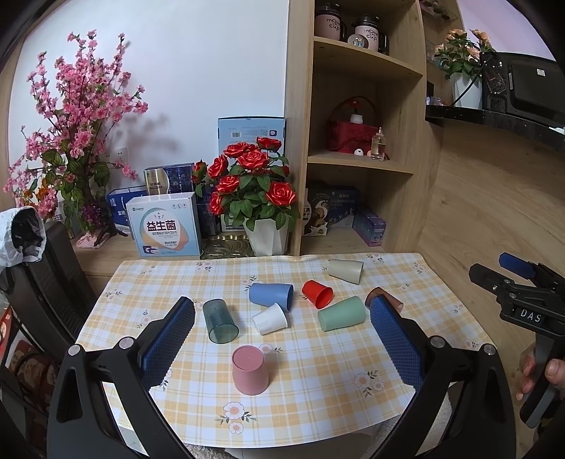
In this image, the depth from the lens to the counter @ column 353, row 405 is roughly 0.313 m.
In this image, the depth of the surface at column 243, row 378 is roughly 0.308 m.
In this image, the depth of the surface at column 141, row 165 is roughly 0.864 m.
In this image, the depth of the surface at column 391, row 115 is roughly 0.731 m.
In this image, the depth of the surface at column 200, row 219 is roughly 0.866 m.
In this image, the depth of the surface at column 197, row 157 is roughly 0.897 m.
